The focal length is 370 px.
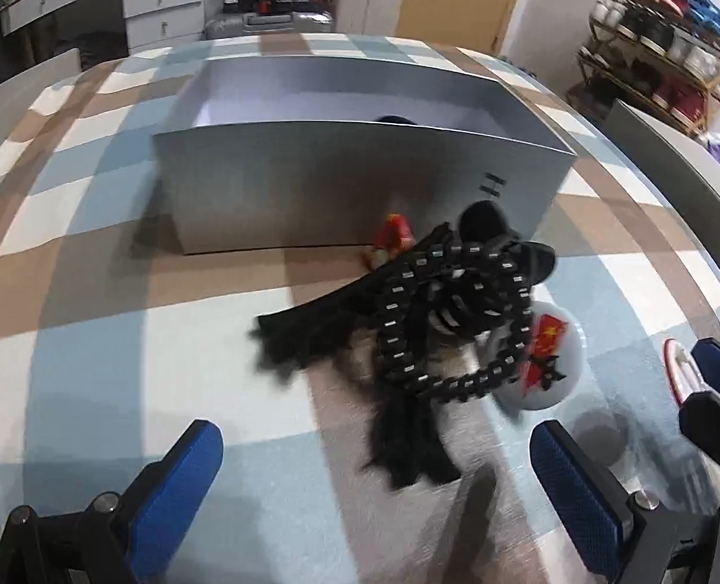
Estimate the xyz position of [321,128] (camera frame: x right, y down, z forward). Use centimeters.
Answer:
(-1.4, -5.9, 12.2)

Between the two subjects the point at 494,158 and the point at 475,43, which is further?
the point at 475,43

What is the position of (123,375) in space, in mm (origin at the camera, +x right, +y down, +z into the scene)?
(-93, 30, 118)

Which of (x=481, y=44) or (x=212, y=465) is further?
(x=481, y=44)

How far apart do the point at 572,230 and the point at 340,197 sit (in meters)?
0.162

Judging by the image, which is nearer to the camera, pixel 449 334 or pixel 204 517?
pixel 204 517

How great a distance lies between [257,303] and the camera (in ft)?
0.479

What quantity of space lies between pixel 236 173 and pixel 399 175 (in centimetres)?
6.4

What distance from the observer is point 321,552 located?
0.301 feet

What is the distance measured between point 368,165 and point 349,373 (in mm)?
80

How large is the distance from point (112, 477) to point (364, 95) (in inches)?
9.06

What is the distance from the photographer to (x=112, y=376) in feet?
0.383

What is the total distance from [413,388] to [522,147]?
0.110 m

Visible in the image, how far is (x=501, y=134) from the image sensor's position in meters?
0.201

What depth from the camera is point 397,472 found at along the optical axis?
0.111 meters

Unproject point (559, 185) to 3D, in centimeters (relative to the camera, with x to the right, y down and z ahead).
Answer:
(9.7, -5.5, 15.5)

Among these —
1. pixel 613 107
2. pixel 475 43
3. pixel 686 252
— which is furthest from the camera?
pixel 475 43

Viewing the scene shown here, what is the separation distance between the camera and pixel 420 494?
0.107m

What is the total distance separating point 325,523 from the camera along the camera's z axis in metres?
0.098

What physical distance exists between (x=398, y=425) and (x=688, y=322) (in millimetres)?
231

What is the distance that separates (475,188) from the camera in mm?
154

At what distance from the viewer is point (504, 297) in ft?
0.358

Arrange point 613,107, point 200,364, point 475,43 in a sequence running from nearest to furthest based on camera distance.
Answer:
point 200,364, point 613,107, point 475,43
